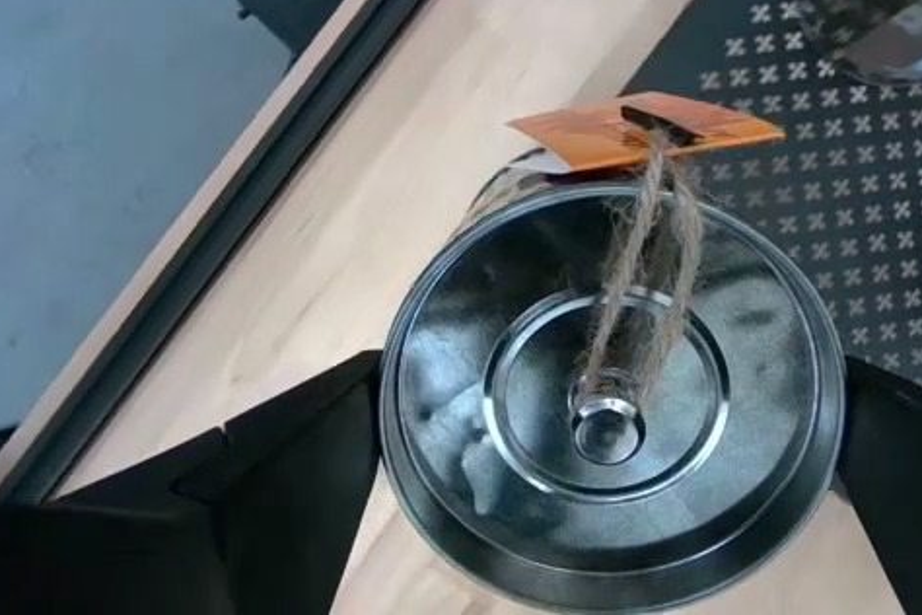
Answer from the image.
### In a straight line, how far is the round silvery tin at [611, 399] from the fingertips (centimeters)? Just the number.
1.6

